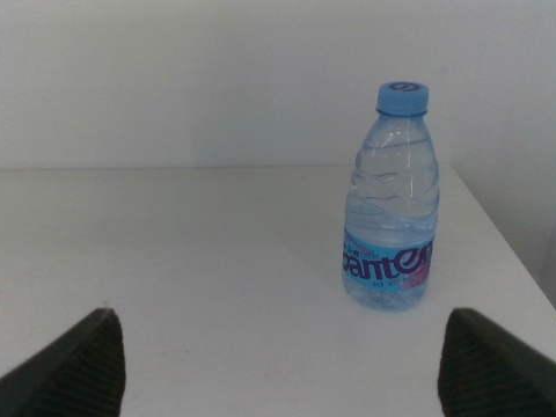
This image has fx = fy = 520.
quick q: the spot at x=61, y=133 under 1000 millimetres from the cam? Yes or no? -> Yes
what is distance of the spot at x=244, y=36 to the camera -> Roughly 56.9 centimetres
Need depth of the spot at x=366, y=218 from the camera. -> Roughly 37.6 centimetres
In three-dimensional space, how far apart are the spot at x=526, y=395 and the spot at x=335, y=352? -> Roughly 28.7 centimetres
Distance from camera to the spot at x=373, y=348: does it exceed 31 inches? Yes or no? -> No
